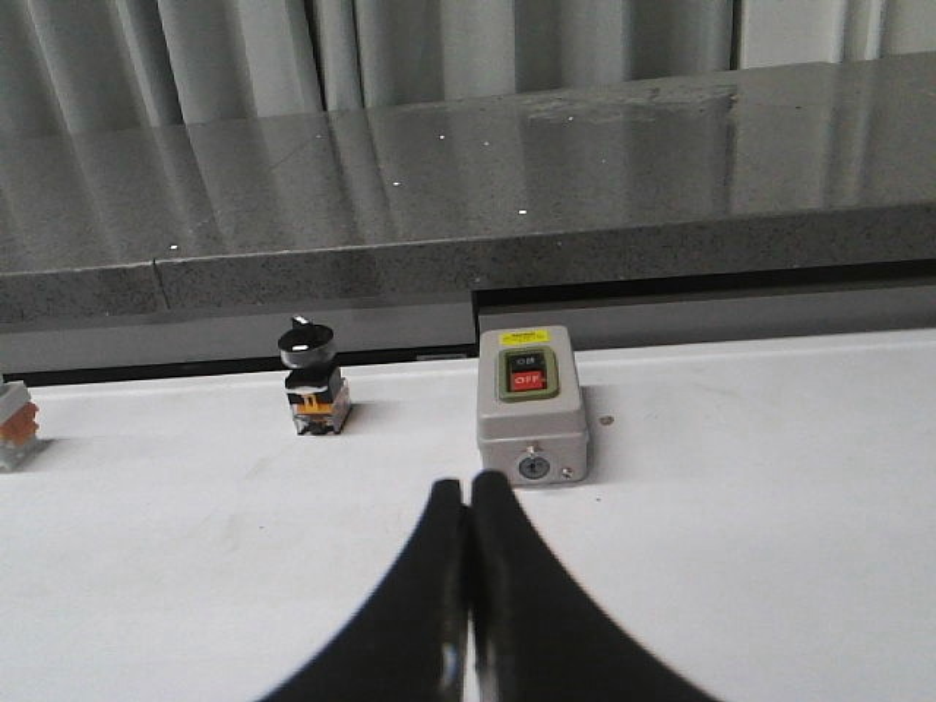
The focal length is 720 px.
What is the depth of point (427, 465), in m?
0.43
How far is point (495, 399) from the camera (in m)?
0.39
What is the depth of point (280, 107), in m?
1.07
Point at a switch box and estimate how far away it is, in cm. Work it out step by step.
Location: (531, 408)
Edges: (477, 405), (582, 405)
Span in pixels = 582 - 477 = 105 px
True span ≈ 5.6 cm
Depth = focal length * true span / span in pixels = 720 * 5.6 / 105 = 38.4 cm
